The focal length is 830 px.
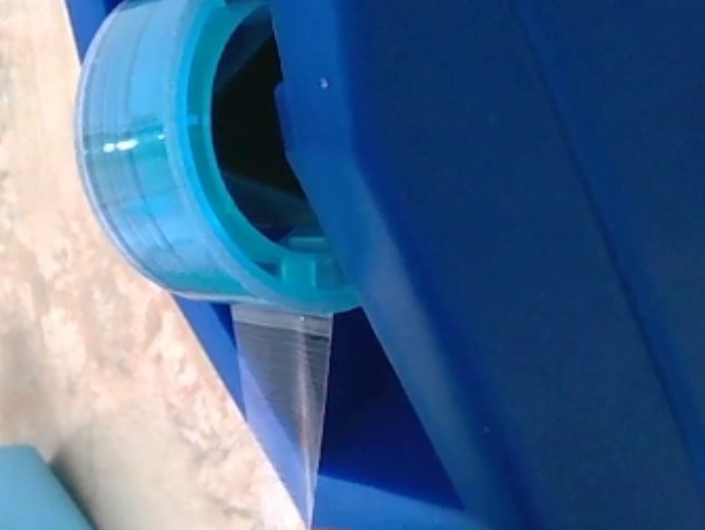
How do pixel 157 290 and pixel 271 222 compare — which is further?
pixel 157 290

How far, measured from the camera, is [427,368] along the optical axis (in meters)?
0.083

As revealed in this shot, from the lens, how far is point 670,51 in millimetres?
96

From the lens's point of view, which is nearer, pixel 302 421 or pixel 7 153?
pixel 302 421

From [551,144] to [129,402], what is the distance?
235 millimetres

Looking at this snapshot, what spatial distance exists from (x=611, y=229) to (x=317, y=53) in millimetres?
38

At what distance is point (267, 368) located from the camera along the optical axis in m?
0.100

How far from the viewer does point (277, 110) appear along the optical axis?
0.083 meters

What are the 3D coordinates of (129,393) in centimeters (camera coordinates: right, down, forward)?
(-7.8, 4.5, 28.8)

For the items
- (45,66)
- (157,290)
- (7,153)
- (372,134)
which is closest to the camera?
(372,134)

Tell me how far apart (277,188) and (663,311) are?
46mm

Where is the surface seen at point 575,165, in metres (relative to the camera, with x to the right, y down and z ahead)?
(0.023, -0.010, 0.087)

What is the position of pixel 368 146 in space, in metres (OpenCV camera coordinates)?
(0.001, -0.010, 0.073)

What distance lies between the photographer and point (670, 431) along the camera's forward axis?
0.096 m

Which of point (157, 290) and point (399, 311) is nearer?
point (399, 311)

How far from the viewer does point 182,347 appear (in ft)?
0.818

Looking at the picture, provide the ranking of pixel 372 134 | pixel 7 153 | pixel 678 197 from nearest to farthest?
1. pixel 372 134
2. pixel 678 197
3. pixel 7 153

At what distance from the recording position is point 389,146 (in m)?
0.074

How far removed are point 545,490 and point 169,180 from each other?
0.049 meters

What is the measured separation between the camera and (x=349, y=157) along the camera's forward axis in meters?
0.074

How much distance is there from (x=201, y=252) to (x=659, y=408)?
0.054m

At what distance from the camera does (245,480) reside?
9.38 inches
